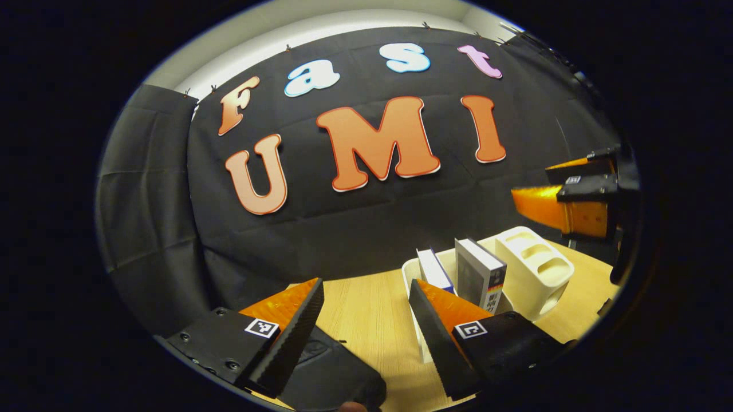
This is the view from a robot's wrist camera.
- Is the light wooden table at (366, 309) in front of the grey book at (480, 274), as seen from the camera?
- no
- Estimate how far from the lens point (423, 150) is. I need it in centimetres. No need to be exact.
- 56 cm
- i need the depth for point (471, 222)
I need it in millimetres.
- 641 mm
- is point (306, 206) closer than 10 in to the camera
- no
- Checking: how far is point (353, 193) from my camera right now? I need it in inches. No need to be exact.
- 25 in
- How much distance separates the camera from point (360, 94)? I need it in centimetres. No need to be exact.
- 53 cm
